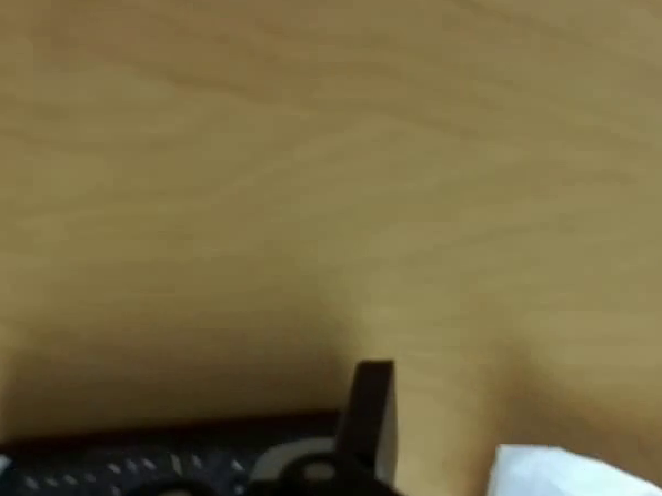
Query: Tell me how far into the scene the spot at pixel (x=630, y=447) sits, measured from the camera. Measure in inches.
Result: Approximately 14.5 inches.
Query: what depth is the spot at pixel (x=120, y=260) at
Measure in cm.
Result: Its depth is about 35.3 centimetres.
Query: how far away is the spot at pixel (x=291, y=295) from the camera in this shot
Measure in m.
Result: Roughly 0.355 metres from the viewpoint.
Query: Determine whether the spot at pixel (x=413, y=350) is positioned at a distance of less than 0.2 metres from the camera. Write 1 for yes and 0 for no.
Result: 0
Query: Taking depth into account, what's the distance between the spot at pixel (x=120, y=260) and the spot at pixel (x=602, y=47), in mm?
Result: Just about 216 millimetres.
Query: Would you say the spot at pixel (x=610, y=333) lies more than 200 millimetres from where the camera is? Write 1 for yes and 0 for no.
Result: 1
